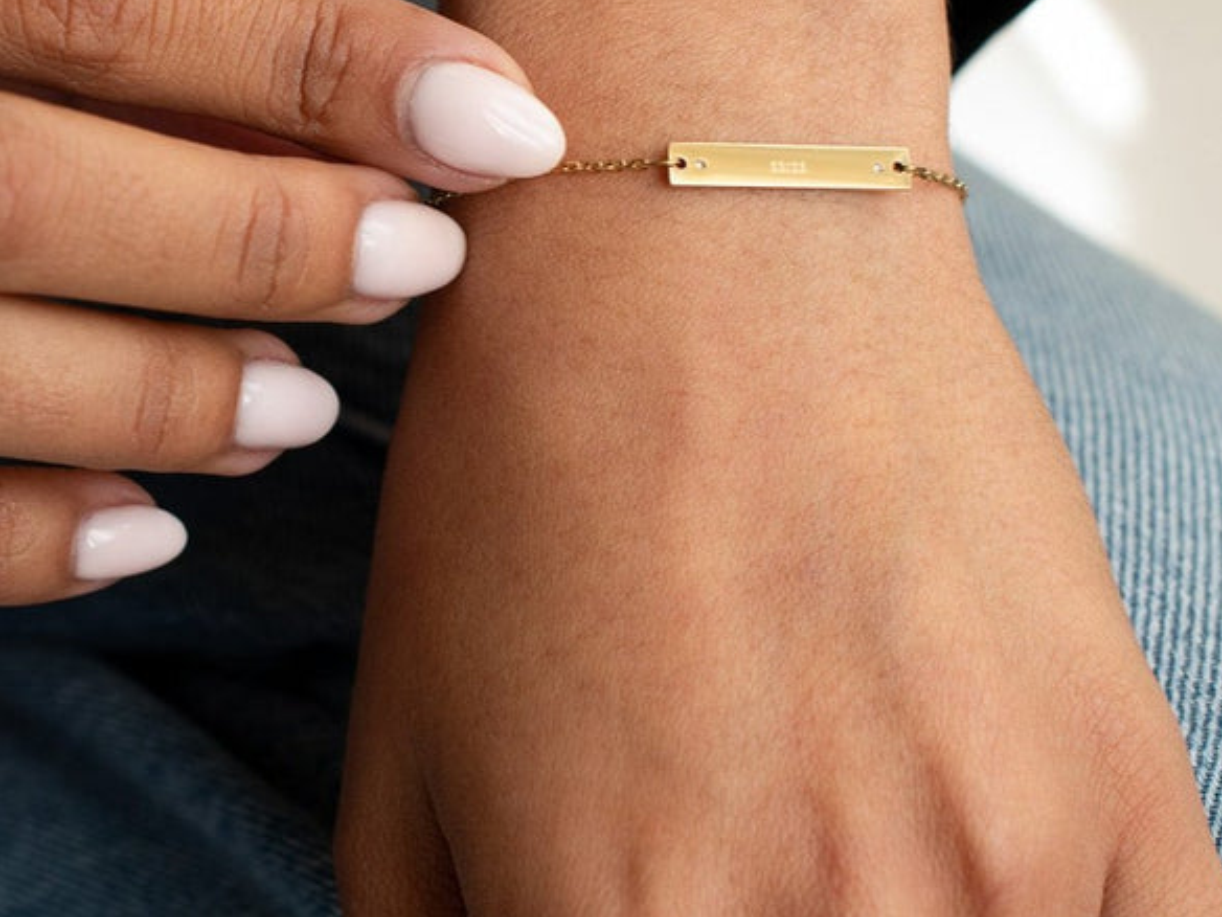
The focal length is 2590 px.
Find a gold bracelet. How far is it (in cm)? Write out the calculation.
Location: (775, 166)
Edge pixels: (436, 199), (963, 179)
Apparent size = √((963 − 436)² + (199 − 179)²) = 527 px
Real size ≈ 5.6 cm
Depth = focal length × real size / apparent size = 2590 × 5.6 / 527 = 27.5 cm
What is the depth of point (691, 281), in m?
0.274
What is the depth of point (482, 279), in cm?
28.2
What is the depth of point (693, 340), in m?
0.271
